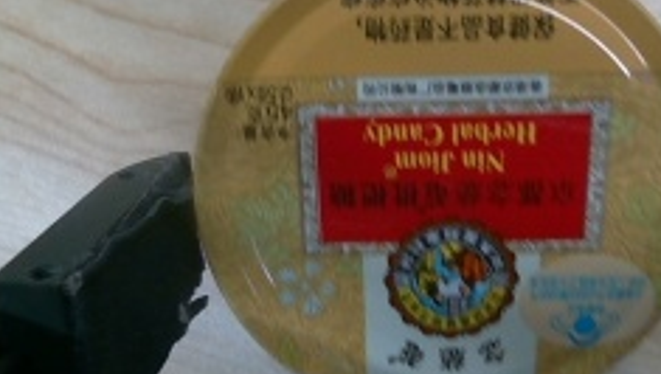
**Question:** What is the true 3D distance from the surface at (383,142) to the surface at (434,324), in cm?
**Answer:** 2.7 centimetres

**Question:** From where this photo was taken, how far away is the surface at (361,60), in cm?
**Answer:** 7.7 centimetres

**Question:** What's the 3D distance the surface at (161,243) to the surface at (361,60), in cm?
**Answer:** 3.4 centimetres

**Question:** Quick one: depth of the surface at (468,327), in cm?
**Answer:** 8.6 centimetres

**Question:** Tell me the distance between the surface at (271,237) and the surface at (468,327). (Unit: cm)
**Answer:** 3.1 centimetres

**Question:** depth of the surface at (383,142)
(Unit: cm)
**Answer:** 8.0 centimetres

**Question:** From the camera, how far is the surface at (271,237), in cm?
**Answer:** 8.2 centimetres

